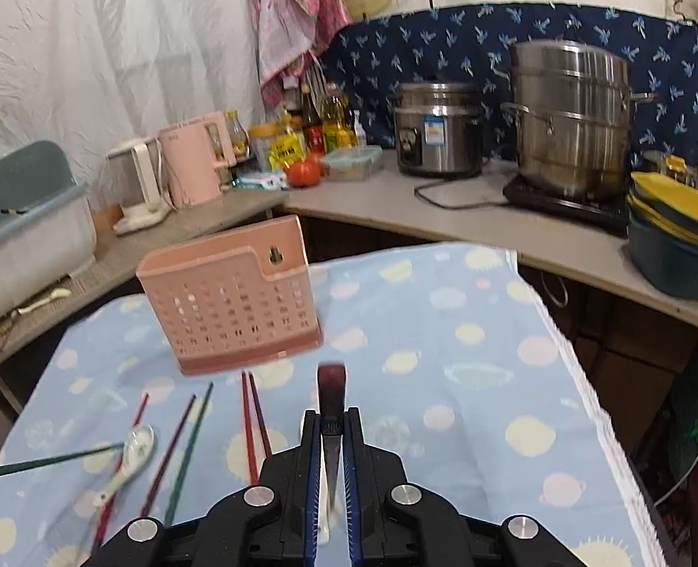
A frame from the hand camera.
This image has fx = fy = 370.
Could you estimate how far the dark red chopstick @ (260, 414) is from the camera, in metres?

It's roughly 0.368 metres from the lens.

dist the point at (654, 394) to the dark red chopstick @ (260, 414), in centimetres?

Just about 80.2 centimetres.

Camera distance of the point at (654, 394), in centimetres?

Looks like 59.5 centimetres.

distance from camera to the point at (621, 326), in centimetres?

Depth: 59.1 centimetres.

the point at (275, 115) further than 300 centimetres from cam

no

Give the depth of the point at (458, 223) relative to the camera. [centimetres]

69.3 centimetres.

